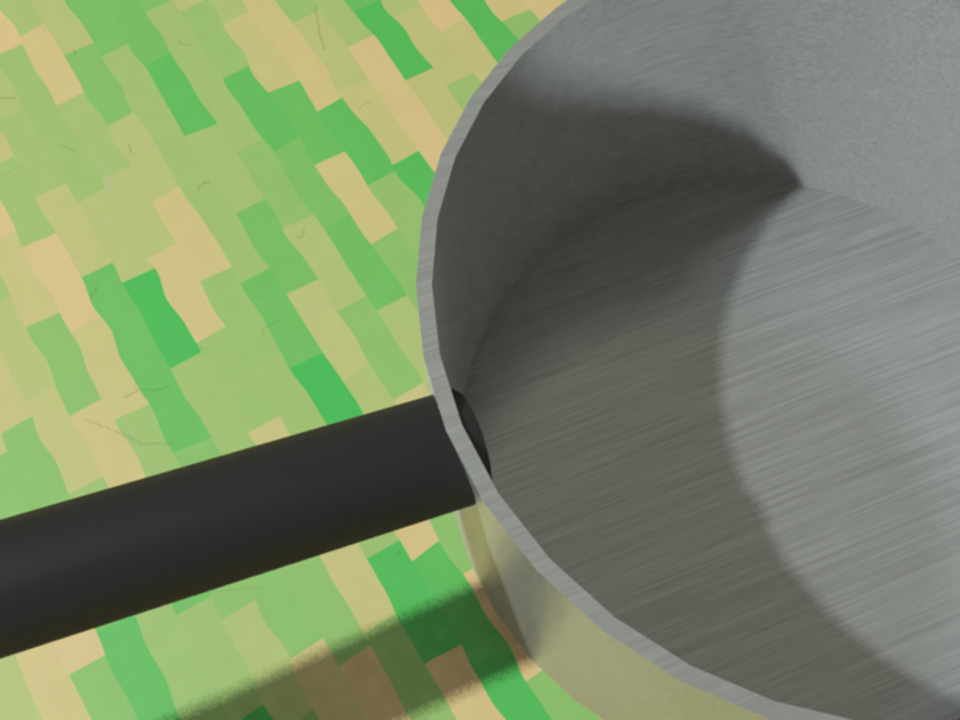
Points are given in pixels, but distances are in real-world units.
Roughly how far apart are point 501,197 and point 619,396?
0.066 meters

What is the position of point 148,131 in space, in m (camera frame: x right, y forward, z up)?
(-0.099, 0.346, 0.068)

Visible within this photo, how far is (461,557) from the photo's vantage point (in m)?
0.292

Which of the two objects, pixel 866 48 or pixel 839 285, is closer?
pixel 866 48

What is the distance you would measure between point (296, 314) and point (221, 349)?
0.022m

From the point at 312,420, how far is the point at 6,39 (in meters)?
0.163

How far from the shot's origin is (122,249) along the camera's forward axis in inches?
12.98

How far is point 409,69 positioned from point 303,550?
0.197m

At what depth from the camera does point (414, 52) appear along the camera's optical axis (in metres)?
0.357

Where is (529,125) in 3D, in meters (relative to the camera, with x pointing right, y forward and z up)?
(0.011, 0.263, 0.053)

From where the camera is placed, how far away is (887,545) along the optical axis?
0.288 metres

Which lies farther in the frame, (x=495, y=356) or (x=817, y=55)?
(x=495, y=356)

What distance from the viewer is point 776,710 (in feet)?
0.606

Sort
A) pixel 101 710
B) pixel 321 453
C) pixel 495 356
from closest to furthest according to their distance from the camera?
pixel 321 453
pixel 101 710
pixel 495 356

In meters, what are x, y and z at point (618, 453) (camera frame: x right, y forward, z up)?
(0.036, 0.299, -0.024)

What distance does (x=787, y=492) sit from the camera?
29.4 cm

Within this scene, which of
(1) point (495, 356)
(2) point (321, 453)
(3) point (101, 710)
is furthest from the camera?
(1) point (495, 356)

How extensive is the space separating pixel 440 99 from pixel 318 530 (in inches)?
7.36

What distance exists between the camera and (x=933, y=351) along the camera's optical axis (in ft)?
1.017

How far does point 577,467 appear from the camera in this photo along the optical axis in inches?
11.71

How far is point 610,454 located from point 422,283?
0.331 feet

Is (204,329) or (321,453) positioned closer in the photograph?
(321,453)

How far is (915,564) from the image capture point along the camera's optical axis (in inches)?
11.27
